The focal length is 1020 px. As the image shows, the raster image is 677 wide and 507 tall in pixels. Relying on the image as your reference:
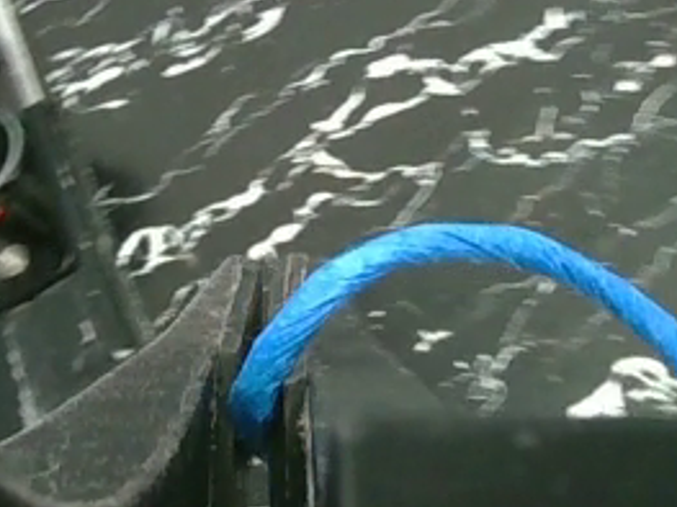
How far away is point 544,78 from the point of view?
526 millimetres

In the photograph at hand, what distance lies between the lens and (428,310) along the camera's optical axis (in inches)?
19.69

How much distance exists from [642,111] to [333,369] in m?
0.438

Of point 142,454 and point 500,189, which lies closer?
point 142,454

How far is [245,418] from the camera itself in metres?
0.113

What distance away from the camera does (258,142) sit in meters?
0.567

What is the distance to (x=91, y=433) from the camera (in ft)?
0.268

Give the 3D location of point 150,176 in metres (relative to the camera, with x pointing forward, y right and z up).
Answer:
(0.582, -0.108, 0.045)

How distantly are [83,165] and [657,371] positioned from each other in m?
0.343

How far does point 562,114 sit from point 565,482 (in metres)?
0.498

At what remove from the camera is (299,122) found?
56.4cm

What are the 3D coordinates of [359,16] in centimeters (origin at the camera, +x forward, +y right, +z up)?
(57.8, 1.2, 13.8)

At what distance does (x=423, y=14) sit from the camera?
565 mm

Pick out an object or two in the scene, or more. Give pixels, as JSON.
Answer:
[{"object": "blue handle", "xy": [531, 266]}]

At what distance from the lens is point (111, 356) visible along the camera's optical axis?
1.795ft

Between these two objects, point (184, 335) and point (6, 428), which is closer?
point (184, 335)

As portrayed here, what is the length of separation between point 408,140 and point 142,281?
164 mm
